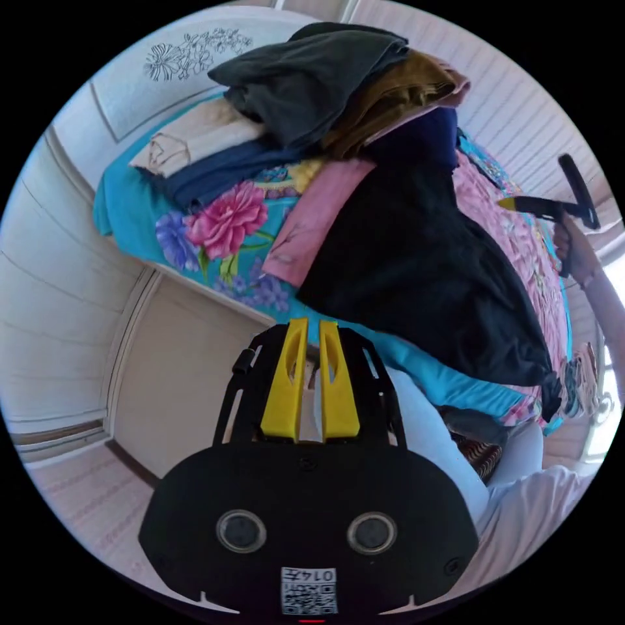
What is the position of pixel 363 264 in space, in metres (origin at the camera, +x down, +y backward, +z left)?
(-0.061, -0.198, -0.056)

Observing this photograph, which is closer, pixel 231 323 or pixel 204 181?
pixel 204 181

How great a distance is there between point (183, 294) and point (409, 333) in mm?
911

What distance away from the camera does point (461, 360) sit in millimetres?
220

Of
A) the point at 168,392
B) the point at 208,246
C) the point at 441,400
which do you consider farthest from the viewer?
the point at 168,392

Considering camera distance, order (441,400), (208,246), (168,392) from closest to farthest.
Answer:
(208,246)
(441,400)
(168,392)

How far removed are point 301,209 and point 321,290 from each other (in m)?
0.106

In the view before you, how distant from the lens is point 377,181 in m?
0.205

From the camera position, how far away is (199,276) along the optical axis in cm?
24.8

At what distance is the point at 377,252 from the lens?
0.198 metres

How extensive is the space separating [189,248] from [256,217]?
113mm

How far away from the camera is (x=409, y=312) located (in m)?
0.208

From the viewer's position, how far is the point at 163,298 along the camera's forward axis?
2.341 ft

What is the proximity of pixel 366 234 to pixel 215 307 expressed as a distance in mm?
742

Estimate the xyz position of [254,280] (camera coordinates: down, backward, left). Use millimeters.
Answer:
(-51, -234, 79)

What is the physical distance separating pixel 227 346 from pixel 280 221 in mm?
651

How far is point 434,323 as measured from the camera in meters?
0.213

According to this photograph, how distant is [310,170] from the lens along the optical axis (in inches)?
8.90

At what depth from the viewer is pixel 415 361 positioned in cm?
24.0

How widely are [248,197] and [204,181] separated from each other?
6.4cm

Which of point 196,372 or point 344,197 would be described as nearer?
point 344,197

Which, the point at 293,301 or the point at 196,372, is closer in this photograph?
the point at 293,301

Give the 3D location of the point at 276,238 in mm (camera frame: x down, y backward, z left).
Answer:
(-93, -199, 44)
